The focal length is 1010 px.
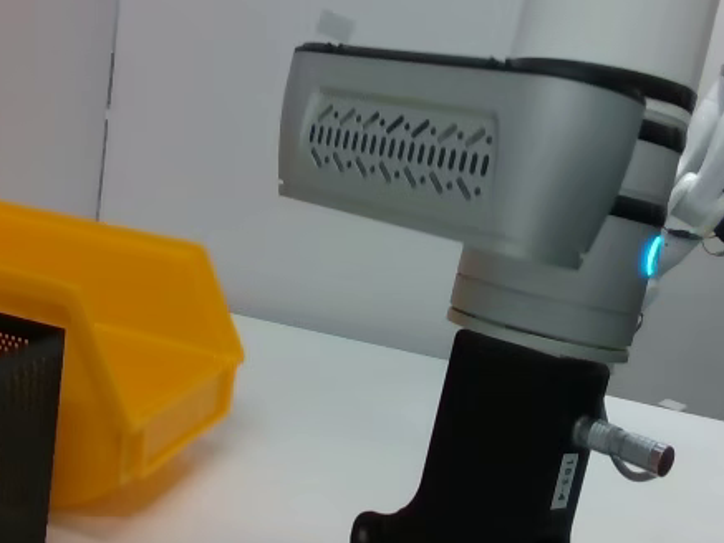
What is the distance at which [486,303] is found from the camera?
29.4cm

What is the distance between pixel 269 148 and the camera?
89.8 cm

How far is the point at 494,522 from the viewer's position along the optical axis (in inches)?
11.61

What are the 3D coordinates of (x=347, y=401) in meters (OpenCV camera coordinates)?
(-0.011, 0.093, 0.720)

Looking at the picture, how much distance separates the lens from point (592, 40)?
0.278 meters

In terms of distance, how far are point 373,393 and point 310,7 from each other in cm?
34.6

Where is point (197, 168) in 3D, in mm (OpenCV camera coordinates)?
(-149, -95, 913)

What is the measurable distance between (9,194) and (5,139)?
0.044 m

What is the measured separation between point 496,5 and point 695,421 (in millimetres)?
372

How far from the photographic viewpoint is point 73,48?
83.0cm

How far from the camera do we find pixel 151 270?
58.2 centimetres

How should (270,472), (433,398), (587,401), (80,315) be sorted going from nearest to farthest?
(587,401) → (80,315) → (270,472) → (433,398)

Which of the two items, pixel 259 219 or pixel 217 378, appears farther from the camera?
pixel 259 219

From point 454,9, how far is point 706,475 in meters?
0.420

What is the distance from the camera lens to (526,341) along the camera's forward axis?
0.942ft

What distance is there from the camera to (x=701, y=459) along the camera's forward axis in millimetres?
725

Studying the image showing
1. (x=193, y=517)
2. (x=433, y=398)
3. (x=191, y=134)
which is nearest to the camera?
(x=193, y=517)

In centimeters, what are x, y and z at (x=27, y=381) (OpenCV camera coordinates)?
(-13.5, 4.4, 40.2)

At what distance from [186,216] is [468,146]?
0.691 m

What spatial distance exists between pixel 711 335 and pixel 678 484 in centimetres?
197.7

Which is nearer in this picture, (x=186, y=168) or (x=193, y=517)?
(x=193, y=517)

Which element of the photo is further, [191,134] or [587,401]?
[191,134]

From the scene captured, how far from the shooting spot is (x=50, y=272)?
599 mm
